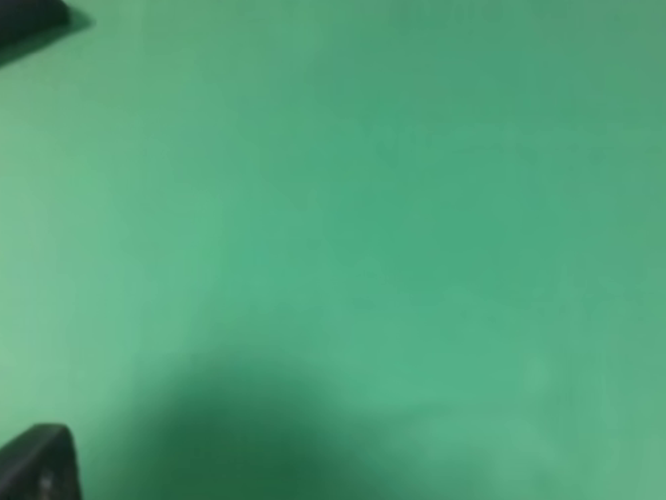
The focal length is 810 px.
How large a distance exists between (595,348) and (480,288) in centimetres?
6.7

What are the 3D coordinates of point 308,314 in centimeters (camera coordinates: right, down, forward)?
(-1.4, 3.6, 44.7)

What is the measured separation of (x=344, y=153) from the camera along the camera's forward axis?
1.614ft

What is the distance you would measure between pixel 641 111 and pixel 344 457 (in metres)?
0.265

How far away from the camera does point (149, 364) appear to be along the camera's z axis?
44.5cm

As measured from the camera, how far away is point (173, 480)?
415 mm

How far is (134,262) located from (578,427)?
25.9cm

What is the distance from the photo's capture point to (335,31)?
1.755 ft

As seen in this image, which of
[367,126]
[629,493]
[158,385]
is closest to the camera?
[629,493]

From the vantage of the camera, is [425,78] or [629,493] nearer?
[629,493]

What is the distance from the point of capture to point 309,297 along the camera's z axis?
1.480 ft

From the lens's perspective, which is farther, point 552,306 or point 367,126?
point 367,126

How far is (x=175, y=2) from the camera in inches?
22.19

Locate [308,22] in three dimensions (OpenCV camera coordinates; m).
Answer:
(-0.016, -0.151, 0.541)

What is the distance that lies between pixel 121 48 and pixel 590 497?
0.399 metres

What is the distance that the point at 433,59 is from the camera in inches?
20.27

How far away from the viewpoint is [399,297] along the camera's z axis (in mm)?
444

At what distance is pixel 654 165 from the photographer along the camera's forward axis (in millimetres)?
462

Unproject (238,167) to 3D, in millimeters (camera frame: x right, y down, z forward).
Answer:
(-57, -50, 496)

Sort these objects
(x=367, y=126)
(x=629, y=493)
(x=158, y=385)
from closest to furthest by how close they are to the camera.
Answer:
(x=629, y=493)
(x=158, y=385)
(x=367, y=126)

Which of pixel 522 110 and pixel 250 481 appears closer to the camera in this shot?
pixel 250 481

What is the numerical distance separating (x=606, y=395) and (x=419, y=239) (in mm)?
129

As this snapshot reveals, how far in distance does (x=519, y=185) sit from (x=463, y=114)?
0.060 metres
